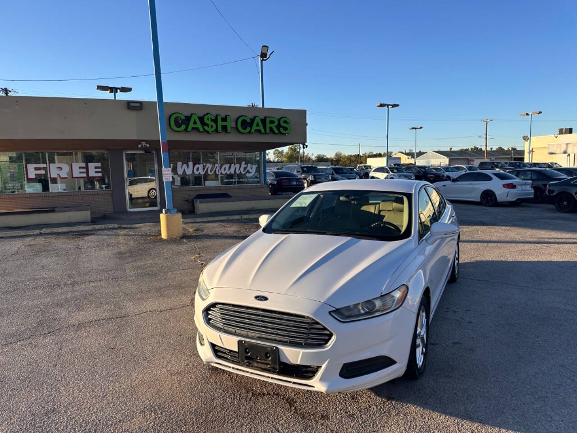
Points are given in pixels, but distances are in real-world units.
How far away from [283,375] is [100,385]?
1673 mm

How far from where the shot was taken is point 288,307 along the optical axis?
8.87ft

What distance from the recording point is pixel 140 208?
49.4 feet

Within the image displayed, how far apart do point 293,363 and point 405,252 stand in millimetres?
1383

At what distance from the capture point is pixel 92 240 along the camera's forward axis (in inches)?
380

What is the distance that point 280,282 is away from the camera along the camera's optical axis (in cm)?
295

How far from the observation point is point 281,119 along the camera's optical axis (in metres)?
14.6

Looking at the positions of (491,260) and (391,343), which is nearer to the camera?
(391,343)

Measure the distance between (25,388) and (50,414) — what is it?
1.81 feet

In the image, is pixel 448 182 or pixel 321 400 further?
pixel 448 182

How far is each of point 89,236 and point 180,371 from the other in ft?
26.0

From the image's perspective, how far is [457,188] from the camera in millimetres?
17172

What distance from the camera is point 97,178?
47.3 ft

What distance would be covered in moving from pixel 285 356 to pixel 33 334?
3.27 metres

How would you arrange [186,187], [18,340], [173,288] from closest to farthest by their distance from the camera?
[18,340], [173,288], [186,187]

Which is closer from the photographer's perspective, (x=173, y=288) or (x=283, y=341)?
(x=283, y=341)

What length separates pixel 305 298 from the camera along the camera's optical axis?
9.00ft

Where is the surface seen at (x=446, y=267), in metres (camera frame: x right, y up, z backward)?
(1.98, -0.64, -4.84)

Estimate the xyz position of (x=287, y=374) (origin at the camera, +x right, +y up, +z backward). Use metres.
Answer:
(-0.01, -1.12, -2.75)

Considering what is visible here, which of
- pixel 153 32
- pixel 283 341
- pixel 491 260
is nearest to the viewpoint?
pixel 283 341

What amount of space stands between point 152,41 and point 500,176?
13881mm

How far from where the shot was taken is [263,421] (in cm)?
279

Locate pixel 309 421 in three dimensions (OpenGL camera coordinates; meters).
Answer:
(0.15, -1.47, -2.79)
